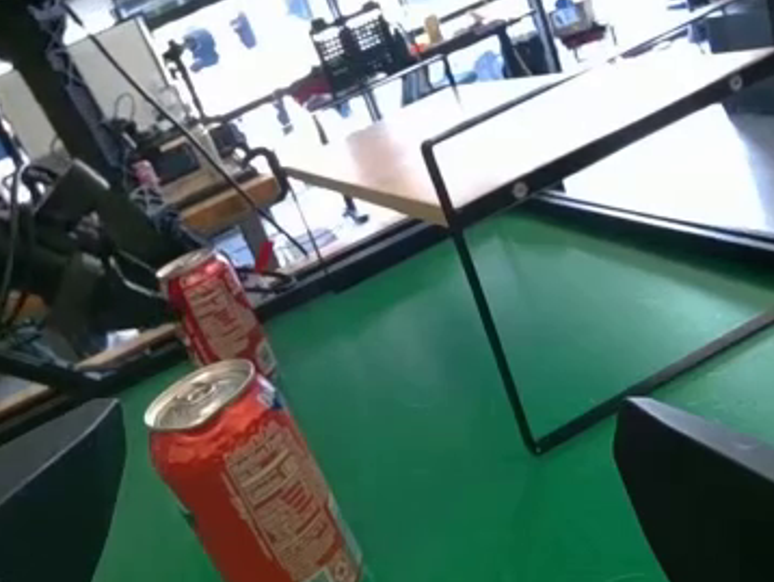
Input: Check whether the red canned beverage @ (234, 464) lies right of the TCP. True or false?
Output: false
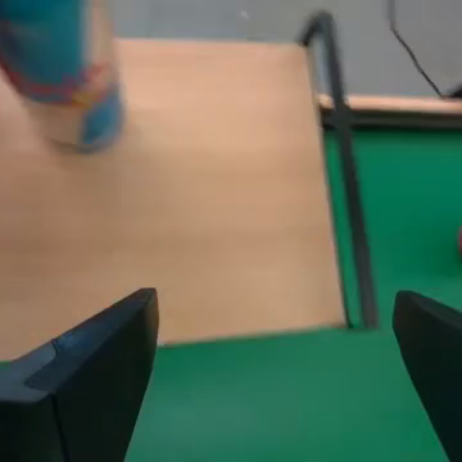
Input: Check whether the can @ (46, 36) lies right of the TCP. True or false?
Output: false
